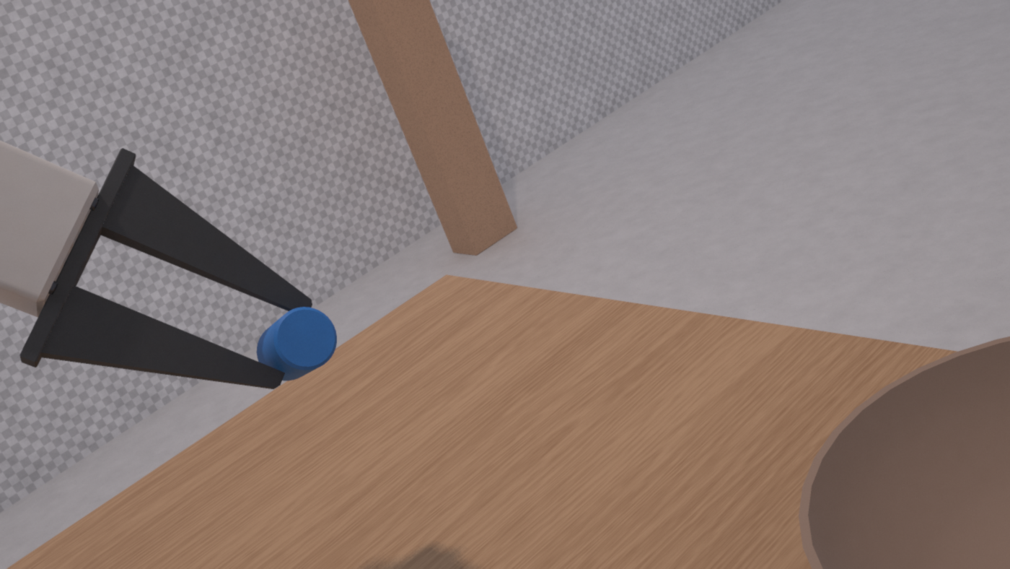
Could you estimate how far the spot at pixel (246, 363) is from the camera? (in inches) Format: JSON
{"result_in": 16.0}
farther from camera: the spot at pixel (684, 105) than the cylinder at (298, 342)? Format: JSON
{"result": true}
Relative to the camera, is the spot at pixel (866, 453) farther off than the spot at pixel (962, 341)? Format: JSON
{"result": false}
